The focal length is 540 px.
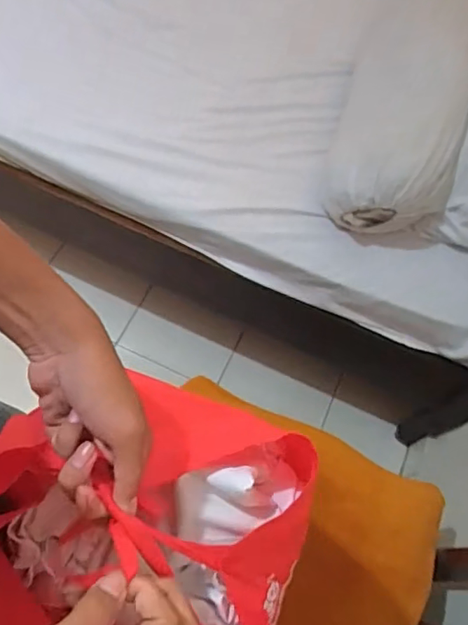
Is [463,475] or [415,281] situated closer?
[415,281]

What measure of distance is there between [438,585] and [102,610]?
2.647 ft

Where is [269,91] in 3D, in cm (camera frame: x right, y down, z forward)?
(8.1, -51.2, 125.8)

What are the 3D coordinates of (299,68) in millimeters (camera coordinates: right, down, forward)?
(155, -580, 1293)

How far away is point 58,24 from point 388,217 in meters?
0.97

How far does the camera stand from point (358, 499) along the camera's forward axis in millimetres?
820

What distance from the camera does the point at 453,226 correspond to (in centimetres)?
106.0

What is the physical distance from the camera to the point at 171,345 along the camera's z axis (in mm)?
1507

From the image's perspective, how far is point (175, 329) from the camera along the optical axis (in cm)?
151.1

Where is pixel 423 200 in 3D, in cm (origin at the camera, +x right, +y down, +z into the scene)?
(34.2, -20.2, 99.4)

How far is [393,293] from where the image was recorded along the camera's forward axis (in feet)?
3.41

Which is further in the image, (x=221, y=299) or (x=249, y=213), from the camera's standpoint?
(x=221, y=299)

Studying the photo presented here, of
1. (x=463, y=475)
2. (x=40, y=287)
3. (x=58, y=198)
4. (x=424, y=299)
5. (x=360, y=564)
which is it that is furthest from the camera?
(x=463, y=475)

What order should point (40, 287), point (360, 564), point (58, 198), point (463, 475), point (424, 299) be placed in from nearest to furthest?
point (40, 287) < point (360, 564) < point (424, 299) < point (58, 198) < point (463, 475)

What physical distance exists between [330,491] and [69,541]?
0.48 m

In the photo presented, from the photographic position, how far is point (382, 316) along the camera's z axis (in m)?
1.07

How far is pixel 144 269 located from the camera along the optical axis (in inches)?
49.80

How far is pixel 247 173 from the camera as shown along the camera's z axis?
1113 millimetres

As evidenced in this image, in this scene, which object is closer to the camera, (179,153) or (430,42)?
(179,153)

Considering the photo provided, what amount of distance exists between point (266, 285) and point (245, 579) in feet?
2.47

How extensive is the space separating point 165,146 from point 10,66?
0.55 meters

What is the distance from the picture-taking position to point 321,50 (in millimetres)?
1314

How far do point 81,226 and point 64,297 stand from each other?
37.41 inches
